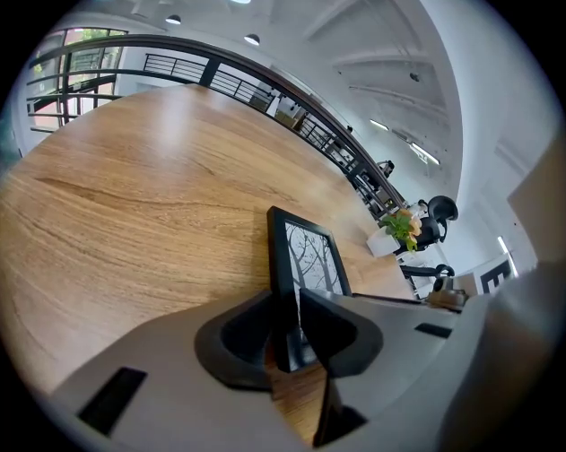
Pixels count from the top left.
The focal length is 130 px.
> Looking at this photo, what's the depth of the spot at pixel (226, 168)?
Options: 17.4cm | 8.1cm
17.4cm
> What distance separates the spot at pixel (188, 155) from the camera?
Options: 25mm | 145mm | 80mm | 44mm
145mm
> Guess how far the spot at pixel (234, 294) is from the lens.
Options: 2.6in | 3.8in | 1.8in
3.8in
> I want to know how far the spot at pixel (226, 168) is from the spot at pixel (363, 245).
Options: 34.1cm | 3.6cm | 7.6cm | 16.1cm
34.1cm
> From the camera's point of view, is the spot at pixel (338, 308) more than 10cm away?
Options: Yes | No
No
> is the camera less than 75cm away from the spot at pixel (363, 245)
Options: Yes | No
Yes
